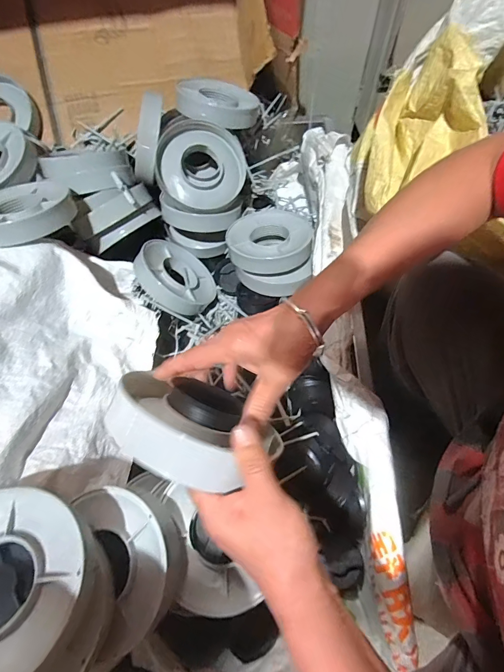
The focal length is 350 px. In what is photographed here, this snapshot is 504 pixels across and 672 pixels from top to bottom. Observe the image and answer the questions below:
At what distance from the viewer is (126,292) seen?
2.005 ft

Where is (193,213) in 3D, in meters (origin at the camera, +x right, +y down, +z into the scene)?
(-0.104, -0.219, 0.630)

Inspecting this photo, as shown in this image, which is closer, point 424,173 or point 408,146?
point 424,173

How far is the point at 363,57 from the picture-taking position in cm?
74.9

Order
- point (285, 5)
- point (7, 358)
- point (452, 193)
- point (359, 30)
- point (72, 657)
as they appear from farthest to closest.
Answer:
point (359, 30) → point (285, 5) → point (7, 358) → point (72, 657) → point (452, 193)

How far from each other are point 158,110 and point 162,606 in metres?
0.739

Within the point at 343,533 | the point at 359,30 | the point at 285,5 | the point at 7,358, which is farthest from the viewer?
the point at 359,30

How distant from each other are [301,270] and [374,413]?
27.2 cm

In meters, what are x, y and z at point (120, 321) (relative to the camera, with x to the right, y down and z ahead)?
(-0.209, -0.023, 0.558)

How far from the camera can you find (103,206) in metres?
0.611

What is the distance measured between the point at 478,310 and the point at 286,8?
2.058ft

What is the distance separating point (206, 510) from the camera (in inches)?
9.74

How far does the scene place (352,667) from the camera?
0.701 ft

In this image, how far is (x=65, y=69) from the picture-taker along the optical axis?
28.55 inches

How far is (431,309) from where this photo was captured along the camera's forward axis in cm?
37.7

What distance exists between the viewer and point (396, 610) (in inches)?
16.43

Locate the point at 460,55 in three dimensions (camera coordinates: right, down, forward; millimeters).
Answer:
(258, -347, 435)

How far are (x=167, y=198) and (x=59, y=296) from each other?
0.255m

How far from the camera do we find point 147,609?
353 millimetres

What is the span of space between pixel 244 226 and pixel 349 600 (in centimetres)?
62.3

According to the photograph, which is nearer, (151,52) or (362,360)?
(362,360)

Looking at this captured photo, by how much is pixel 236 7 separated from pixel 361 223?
53.0 cm

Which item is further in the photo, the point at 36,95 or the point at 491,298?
the point at 36,95
